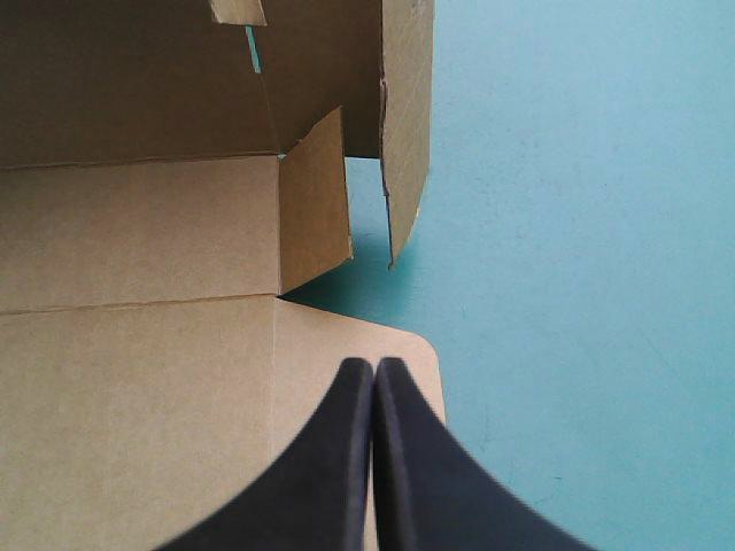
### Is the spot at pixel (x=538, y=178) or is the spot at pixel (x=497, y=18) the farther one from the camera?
spot at pixel (x=497, y=18)

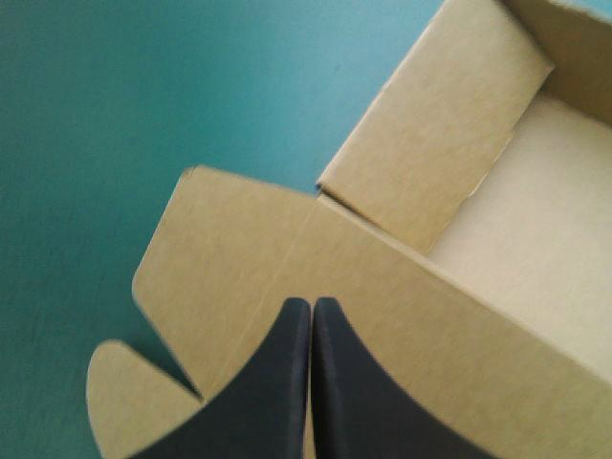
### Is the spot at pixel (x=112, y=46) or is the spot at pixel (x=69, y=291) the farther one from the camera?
spot at pixel (x=112, y=46)

